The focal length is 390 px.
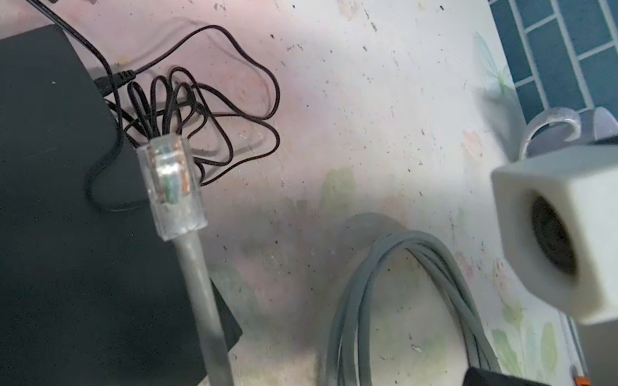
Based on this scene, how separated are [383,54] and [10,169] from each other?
1.088ft

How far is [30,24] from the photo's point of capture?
0.163 m

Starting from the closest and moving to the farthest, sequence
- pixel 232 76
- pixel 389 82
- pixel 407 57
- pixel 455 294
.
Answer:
pixel 232 76 < pixel 455 294 < pixel 389 82 < pixel 407 57

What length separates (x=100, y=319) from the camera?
0.139m

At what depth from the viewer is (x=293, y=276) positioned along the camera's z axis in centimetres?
24.5

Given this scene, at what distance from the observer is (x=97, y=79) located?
0.166 meters

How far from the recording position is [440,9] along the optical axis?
1.616ft

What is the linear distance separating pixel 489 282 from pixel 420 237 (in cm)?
12.7

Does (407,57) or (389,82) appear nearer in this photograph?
(389,82)

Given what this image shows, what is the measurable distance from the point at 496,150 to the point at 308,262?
0.327m

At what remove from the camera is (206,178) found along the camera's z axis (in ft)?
0.707

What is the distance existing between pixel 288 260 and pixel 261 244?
0.022 m

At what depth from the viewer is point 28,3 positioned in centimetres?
16.4

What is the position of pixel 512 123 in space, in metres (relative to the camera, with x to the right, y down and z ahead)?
(0.238, -0.080, 0.551)

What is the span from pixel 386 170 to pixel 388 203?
0.085 ft

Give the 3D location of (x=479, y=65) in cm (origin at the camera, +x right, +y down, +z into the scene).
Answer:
(19.4, -14.3, 52.9)

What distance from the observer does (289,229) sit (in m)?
0.251

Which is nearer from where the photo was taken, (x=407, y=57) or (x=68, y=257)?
(x=68, y=257)

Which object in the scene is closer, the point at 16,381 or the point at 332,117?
the point at 16,381

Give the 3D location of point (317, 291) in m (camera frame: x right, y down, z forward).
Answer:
(0.003, 0.059, 0.256)

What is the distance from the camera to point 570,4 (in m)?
0.603

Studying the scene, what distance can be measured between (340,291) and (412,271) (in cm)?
8.4

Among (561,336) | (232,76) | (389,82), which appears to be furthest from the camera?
(561,336)
